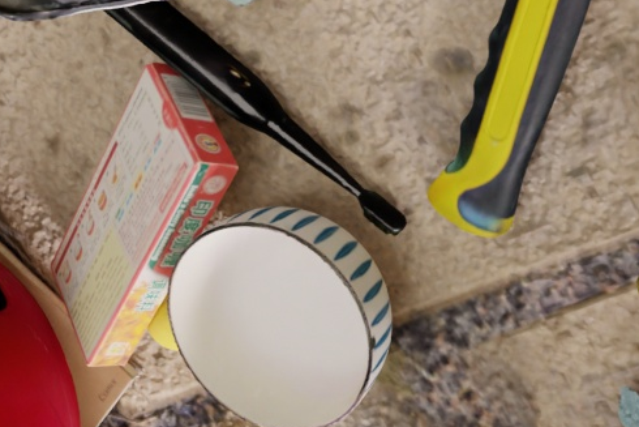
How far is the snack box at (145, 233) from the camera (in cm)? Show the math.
Edge pixels: (208, 106), (85, 361)
Real size ~ 15.2 cm
Size in pixels = sqrt((208 - 85)**2 + (361 - 106)**2) = 283 px
Focal length ~ 1200 px
Distance from the camera = focal length * real size / size in pixels = 1200 * 15.2 / 283 = 64.5 cm
